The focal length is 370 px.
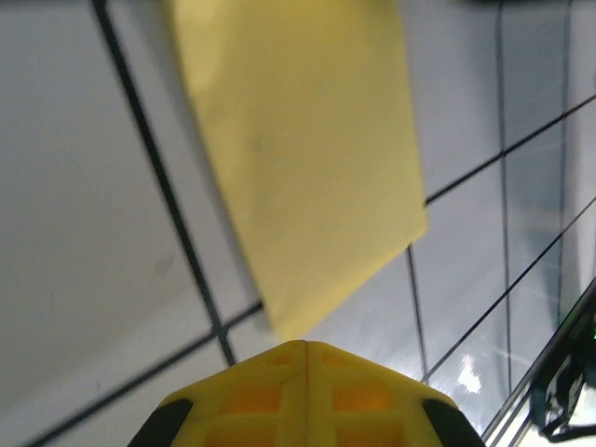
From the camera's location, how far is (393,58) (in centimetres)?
15.2

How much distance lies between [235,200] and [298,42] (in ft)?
0.188

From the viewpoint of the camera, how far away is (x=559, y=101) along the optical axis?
0.265 m

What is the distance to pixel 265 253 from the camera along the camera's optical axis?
0.420ft

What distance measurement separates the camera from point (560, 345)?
353 mm

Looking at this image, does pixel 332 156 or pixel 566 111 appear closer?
pixel 332 156

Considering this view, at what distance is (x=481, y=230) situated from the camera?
0.728ft

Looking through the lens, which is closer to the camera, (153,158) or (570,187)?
(153,158)

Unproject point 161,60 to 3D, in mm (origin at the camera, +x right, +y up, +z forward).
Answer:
(-36, 44, 98)

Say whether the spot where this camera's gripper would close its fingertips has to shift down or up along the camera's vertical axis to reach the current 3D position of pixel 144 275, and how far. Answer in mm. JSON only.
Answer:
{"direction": "up", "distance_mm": 20}

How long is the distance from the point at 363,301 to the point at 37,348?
12.0 centimetres

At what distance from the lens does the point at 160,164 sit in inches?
4.02

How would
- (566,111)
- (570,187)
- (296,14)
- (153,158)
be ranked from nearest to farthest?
(153,158), (296,14), (566,111), (570,187)

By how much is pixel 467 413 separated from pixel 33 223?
0.895 ft

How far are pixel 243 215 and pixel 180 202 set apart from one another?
0.022 metres

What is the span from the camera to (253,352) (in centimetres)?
13.2

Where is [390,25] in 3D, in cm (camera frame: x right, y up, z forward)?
(3.8, 8.1, 14.9)

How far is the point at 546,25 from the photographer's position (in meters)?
0.234

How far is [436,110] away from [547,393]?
0.979 ft

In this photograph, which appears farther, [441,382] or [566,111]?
[566,111]

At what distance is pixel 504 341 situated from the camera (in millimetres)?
269

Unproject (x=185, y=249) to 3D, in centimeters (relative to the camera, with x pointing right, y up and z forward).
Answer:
(-3.3, -0.7, 11.0)

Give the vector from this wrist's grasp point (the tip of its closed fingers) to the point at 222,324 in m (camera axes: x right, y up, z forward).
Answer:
(-0.026, 0.001, 0.028)

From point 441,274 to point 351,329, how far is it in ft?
0.232

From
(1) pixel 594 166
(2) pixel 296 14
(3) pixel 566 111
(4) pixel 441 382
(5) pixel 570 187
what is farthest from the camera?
(1) pixel 594 166

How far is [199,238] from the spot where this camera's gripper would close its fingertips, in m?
0.047

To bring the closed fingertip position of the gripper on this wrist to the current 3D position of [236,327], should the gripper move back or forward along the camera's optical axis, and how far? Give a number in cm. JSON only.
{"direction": "forward", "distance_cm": 3.2}
